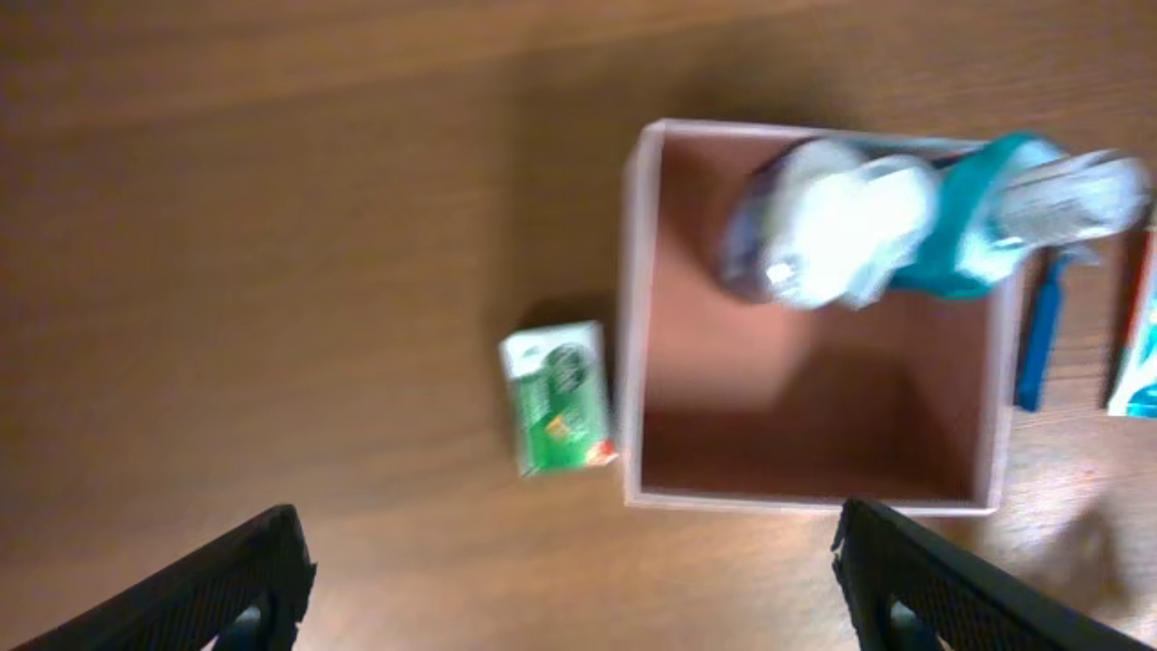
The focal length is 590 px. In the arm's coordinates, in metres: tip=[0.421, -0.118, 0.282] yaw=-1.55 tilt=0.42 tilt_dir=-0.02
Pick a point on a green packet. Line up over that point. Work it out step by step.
Green packet: at (552, 355)
Going straight down, the gripper lands at: (571, 368)
Offset right in the image: about -0.013 m
Offset up in the image: about 0.008 m
Image right, in the arm's axes = (cos(yaw), sin(yaw)) = (cos(-1.55), sin(-1.55)) = (0.021, -1.000)
Image up, in the arm's axes = (-sin(yaw), cos(yaw)) = (1.000, 0.021)
Move = offset right * image right + offset up * image up = -0.013 * (0.021, -1.000) + 0.008 * (1.000, 0.021) = (0.008, 0.013) m
Goal = tip + move = (0.421, -0.118) + (0.008, 0.013) = (0.429, -0.105) m
Length of the move = sqrt(0.008^2 + 0.013^2) = 0.015 m
Lined up before the move (within 0.02 m)? 0.015 < 0.02, so yes
